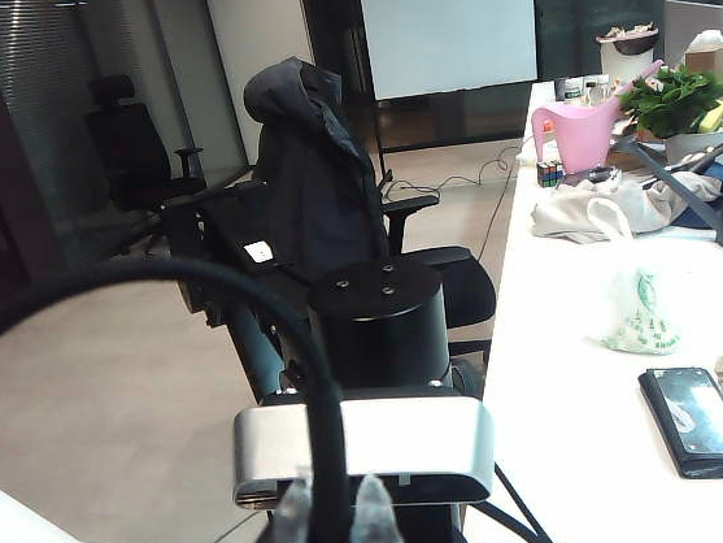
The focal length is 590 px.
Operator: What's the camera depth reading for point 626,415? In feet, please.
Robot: The camera is 2.3ft from point 626,415.
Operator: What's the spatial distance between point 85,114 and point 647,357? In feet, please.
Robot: Best guess: 13.5ft.
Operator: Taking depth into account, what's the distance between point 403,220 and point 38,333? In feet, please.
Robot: I get 7.7ft.
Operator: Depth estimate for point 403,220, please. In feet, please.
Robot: 6.8ft, roughly.
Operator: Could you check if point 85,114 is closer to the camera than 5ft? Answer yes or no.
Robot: no
